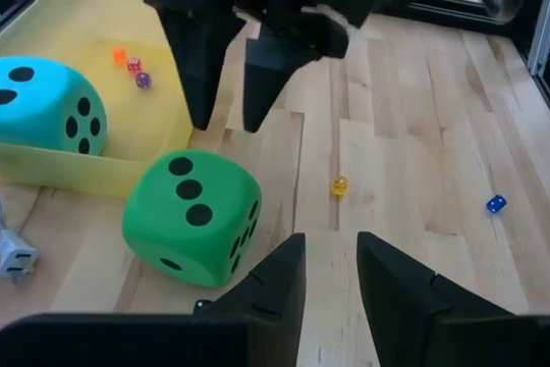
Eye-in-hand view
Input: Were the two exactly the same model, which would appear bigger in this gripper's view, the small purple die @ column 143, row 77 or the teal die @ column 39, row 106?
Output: the teal die
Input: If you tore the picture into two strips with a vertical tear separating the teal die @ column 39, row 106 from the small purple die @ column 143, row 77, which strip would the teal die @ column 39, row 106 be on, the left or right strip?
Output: left
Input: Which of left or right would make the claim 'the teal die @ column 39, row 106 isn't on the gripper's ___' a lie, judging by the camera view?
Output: left
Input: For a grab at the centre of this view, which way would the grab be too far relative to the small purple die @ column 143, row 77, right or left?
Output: right
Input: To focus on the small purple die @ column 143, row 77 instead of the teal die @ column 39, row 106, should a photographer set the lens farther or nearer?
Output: farther
